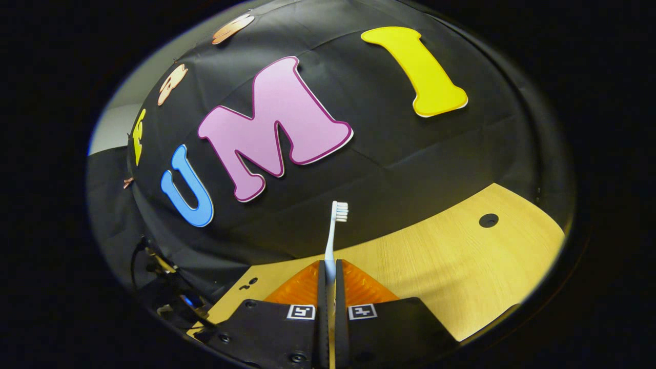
**Question:** Is the desktop seen at (441, 266) nearer to the point the photo was taken from than the spot at pixel (248, 78)? (yes/no)
**Answer:** Yes

**Question:** Quick one: depth of the spot at pixel (329, 199)? (in mm)
**Answer:** 397 mm

**Question:** how far away is the desktop seen at (441, 266) from the spot at pixel (248, 78)
(in mm)
**Answer:** 651 mm

**Question:** What is the distance between the camera and the spot at pixel (422, 84)? (in mm)
**Answer:** 237 mm

**Question:** Estimate the distance from the camera to the spot at pixel (377, 295). (in mm)
**Answer:** 76 mm

